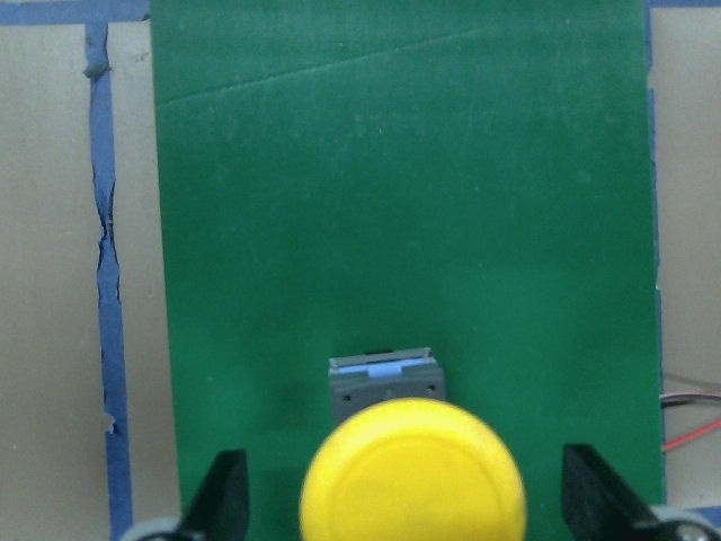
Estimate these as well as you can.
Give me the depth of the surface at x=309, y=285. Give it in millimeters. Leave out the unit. 160
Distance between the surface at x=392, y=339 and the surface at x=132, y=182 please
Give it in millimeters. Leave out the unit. 141
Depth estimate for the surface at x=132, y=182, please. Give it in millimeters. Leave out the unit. 227
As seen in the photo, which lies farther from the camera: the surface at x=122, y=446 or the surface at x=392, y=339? surface at x=122, y=446
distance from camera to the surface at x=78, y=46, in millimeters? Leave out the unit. 226
